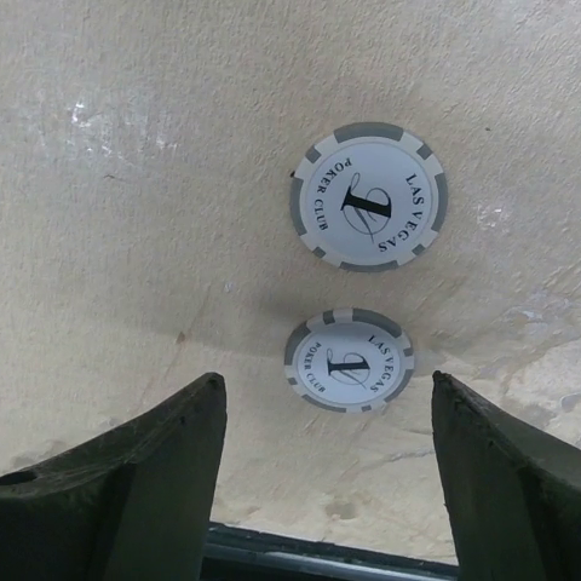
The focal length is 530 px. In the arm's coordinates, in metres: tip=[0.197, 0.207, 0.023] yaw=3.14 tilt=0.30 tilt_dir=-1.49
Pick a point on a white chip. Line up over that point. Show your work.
White chip: at (369, 180)
Where the gripper would land: (330, 355)
Offset right in the image ≈ 0.010 m
Offset up in the image ≈ 0.056 m
Image right, in the arm's axes = (cos(yaw), sin(yaw)) = (cos(3.14), sin(3.14)) = (-1.000, 0.002)
Image up, in the arm's axes = (-sin(yaw), cos(yaw)) = (-0.002, -1.000)
Move = offset right × image right + offset up × image up = 0.010 × (-1.000, 0.002) + 0.056 × (-0.002, -1.000) = (-0.010, -0.056) m
New position = tip + move = (0.197, 0.207) + (-0.010, -0.056) = (0.187, 0.151) m
Distance to move = √((-0.010)² + (-0.056)²) = 0.057 m
Lined up to begin with (within 0.02 m)? 0.057 ≥ 0.02, so no
